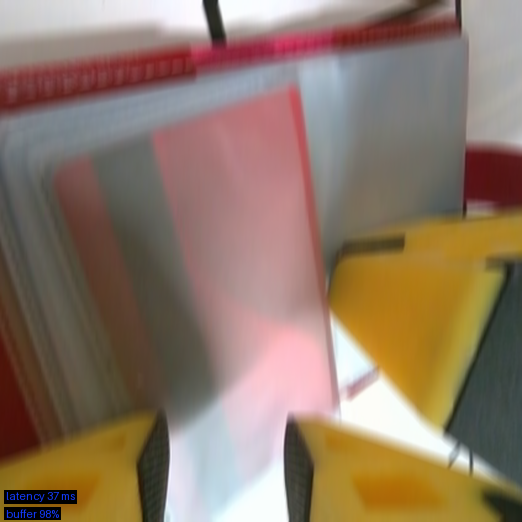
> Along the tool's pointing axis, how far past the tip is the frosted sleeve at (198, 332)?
0.4 inches.
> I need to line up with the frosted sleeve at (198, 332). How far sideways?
0.2 inches to the left.
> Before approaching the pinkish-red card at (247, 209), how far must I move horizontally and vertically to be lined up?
0.2 inches to the right; 1.5 inches up.
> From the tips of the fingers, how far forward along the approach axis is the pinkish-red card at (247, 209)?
0.9 inches.
